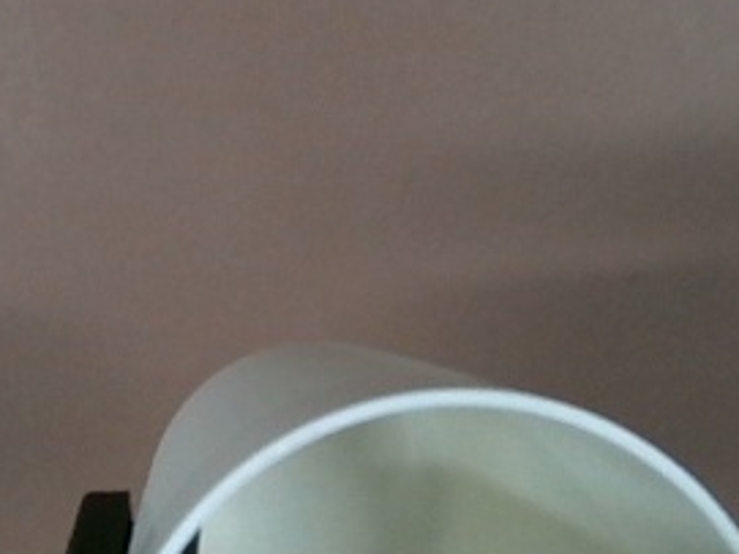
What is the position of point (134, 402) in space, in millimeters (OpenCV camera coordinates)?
(-76, 41, 340)

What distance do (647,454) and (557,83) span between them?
0.711 ft

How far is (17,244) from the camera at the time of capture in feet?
1.077

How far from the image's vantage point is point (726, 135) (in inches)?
13.68

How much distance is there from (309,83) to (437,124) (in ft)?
0.139

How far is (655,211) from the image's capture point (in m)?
0.349

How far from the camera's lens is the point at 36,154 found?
12.78 inches

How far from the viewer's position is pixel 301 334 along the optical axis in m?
0.343

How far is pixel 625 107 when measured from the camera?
34.3cm

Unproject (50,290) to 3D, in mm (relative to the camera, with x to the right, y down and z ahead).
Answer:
(-103, 5, 332)

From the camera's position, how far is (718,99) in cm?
34.5

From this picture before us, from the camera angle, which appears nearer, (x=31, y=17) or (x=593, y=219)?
(x=31, y=17)

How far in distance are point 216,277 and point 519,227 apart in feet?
0.318

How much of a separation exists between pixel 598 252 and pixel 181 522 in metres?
0.245

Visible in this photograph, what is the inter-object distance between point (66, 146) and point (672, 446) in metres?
0.216

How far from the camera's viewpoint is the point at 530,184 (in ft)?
1.126

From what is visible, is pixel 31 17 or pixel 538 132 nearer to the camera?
pixel 31 17

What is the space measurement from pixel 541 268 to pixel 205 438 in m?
0.206

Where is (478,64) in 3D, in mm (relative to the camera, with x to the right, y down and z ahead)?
(33, -67, 336)

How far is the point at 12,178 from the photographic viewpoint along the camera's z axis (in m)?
0.325
